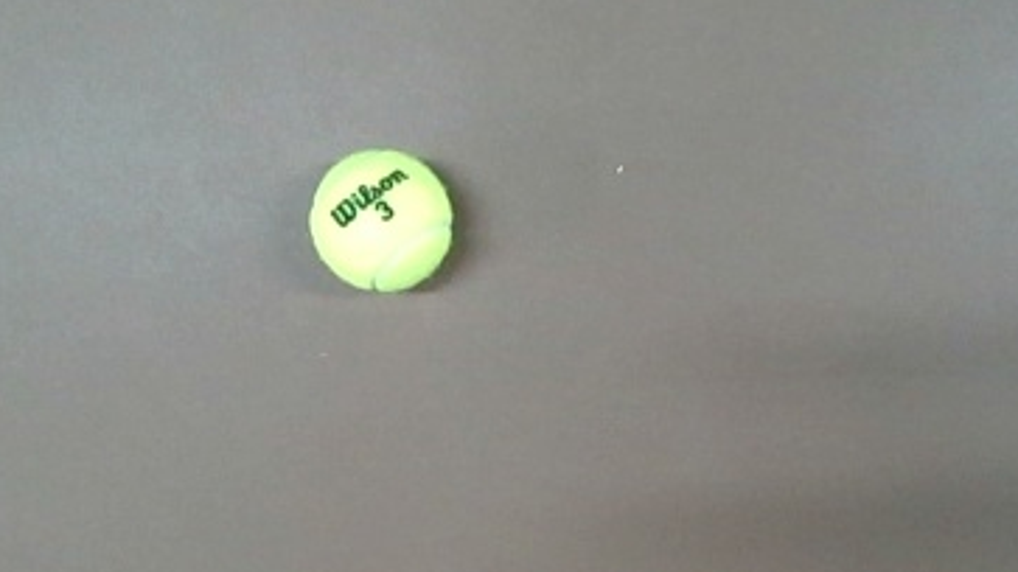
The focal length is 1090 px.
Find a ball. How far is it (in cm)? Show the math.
Location: (379, 222)
Edge pixels: (382, 150), (382, 290)
Span in pixels = 290 - 150 = 140 px
Physical span ~ 6.6 cm
Depth = focal length * physical span / span in pixels = 1090 * 6.6 / 140 = 51.4 cm
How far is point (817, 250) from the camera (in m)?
0.57
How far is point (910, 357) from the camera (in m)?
0.58
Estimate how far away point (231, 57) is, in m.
0.55
